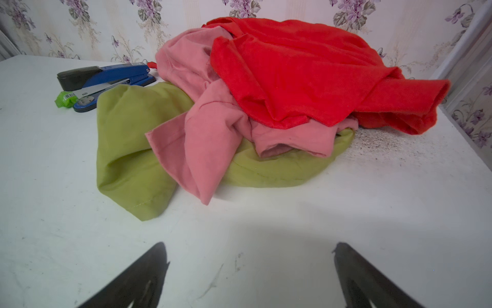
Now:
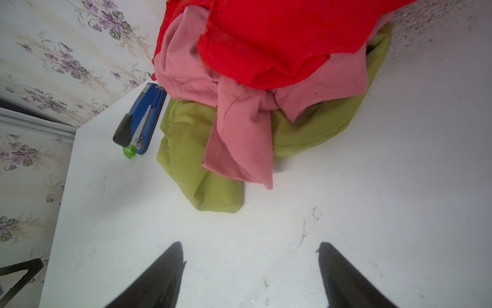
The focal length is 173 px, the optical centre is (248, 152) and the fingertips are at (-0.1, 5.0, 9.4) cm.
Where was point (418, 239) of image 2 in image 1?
out of view
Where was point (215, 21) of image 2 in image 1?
[236, 45]
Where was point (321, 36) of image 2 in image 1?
[308, 103]
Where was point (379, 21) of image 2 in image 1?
[349, 121]
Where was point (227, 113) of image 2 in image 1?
[206, 105]
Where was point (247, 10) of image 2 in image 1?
[263, 56]
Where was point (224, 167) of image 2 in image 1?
[168, 156]
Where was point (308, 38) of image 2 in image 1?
[299, 100]
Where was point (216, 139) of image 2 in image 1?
[178, 125]
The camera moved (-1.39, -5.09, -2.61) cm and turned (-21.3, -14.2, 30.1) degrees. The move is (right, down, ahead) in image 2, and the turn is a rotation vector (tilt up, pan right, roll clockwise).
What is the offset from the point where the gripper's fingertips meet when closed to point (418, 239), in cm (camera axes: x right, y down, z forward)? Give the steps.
Same point in image 1: out of view, so can't triangulate
Estimated depth ≈ 15.5 cm
Right of the camera ≈ 15.2 cm
Down from the camera ≈ 7.3 cm
Offset = (right, down, depth) − fingertips = (15.2, 7.3, 15.5) − (-0.1, 5.0, 9.4) = (15.3, 2.3, 6.1) cm
Is that point where the fingertips would close? no
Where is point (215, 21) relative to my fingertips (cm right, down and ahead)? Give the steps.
Same point in image 1: (236, 45)
Lens distortion: small
Without the rotation = (236, 45) rotated by (21.3, 14.2, -30.1) degrees = (190, -48)
Parallax in y = -48 − 21 = -69 px
Pixels from centre = -48 − 152 = -200 px
Depth = (focal length × move down − pixels from centre × move ahead) / parallax = (173 × (-5.09) − (-200) × (-2.61)) / (-69) = (-880.57 − 522) / (-69) = -1402.57 / (-69) = 20.3 cm
Right of the camera ≈ -3.9 cm
Down from the camera ≈ -14.4 cm
Offset = (right, down, depth) − fingertips = (-3.9, -14.4, 20.3) − (-0.1, 5.0, 9.4) = (-3.8, -19.4, 10.9) cm
Is that point where the fingertips would close? no
